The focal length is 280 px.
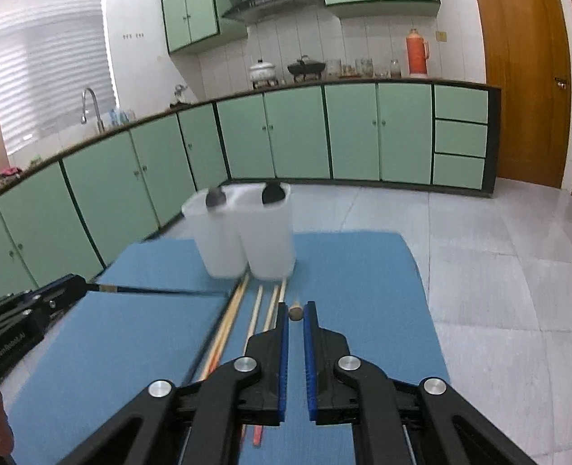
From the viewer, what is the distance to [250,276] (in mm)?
420

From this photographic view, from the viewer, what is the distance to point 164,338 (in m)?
0.33

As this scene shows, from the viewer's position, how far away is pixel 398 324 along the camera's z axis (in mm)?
296

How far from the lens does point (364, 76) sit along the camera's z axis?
1.61m

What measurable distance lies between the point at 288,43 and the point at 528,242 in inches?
94.01

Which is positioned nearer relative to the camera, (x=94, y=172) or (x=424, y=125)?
(x=94, y=172)

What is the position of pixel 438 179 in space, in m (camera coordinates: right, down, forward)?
(1.032, -0.369, 1.660)

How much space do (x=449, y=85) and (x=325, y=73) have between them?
975 millimetres

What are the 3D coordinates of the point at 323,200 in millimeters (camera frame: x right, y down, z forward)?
(250, -211, 1830)

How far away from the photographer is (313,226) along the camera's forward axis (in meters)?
1.57

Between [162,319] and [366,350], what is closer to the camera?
[366,350]

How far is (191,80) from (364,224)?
2286mm

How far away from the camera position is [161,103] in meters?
2.16

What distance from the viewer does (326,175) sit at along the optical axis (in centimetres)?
202.9

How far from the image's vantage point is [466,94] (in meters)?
1.28

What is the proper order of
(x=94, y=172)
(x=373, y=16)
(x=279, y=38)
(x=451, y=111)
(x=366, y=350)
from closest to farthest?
(x=366, y=350)
(x=94, y=172)
(x=451, y=111)
(x=373, y=16)
(x=279, y=38)

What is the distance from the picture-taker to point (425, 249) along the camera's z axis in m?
1.21

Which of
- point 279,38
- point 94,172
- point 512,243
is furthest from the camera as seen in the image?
point 279,38

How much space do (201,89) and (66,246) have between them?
7.126ft

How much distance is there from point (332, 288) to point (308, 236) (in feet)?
0.48

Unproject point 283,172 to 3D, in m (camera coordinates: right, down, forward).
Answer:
(-0.025, -0.479, 2.180)

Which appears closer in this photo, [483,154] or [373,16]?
[483,154]

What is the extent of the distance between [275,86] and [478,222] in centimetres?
163.5
